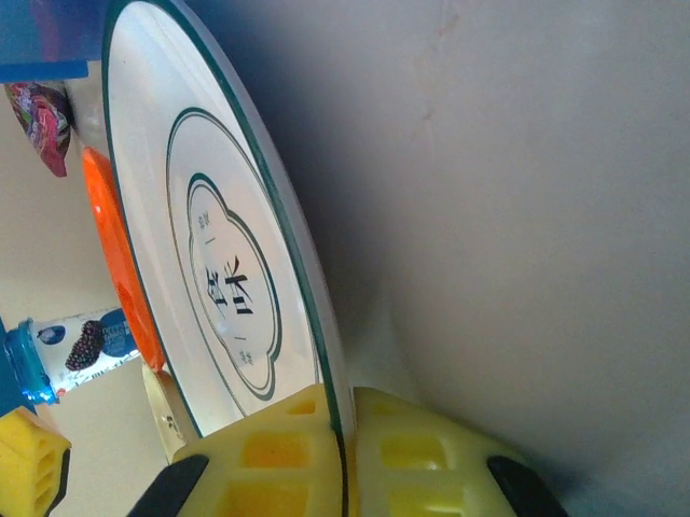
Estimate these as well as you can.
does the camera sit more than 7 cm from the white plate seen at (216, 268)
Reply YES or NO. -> YES
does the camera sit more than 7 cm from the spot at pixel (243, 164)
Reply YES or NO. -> YES
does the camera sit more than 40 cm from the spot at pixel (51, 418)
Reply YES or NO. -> YES
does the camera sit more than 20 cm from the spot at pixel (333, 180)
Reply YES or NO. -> NO
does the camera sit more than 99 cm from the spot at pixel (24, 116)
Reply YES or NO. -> NO
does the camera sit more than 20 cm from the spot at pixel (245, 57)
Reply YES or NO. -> NO
